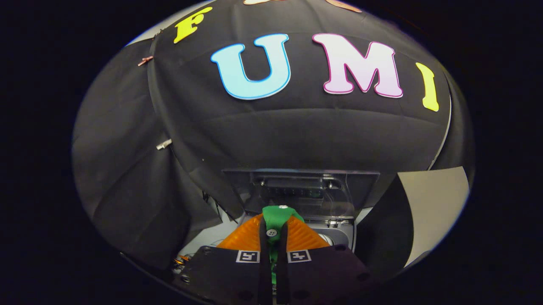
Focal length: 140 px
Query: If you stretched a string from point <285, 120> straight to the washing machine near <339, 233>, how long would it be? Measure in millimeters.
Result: 497 mm
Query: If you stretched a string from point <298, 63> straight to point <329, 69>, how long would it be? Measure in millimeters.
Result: 114 mm
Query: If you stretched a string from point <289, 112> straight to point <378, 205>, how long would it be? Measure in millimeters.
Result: 483 mm
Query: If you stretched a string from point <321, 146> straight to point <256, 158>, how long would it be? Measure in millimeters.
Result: 329 mm
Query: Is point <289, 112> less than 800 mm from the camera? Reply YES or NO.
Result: YES
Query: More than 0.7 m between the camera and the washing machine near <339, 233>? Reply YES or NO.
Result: NO
